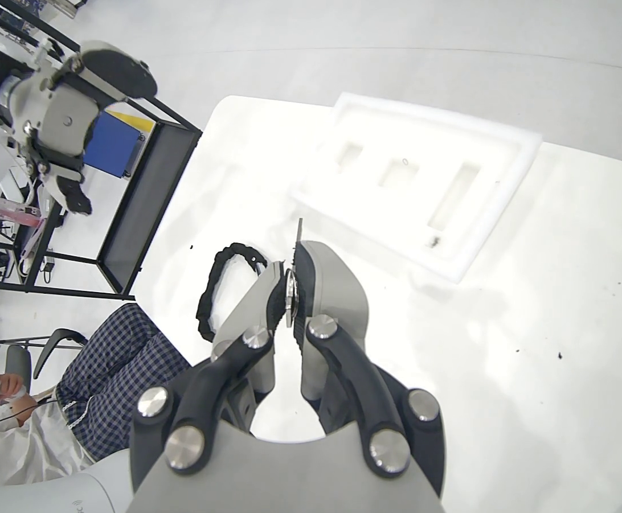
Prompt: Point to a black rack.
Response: x=152, y=199

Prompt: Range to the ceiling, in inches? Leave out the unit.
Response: not in frame

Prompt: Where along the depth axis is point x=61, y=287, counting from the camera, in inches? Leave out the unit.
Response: 89.3

